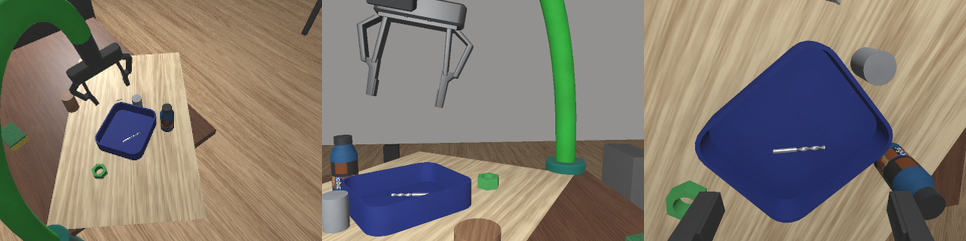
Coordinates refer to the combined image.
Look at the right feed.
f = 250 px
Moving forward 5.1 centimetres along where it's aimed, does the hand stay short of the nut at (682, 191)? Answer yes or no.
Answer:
yes
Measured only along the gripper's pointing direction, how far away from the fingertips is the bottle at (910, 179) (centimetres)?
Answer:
approx. 10.3 centimetres
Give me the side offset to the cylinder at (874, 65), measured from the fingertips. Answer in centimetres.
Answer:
6.0 centimetres right
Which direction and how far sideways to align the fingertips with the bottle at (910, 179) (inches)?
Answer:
4.0 inches right
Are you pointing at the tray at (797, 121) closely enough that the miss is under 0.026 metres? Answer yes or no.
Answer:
no
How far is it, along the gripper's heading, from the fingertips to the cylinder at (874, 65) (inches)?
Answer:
approx. 5.6 inches
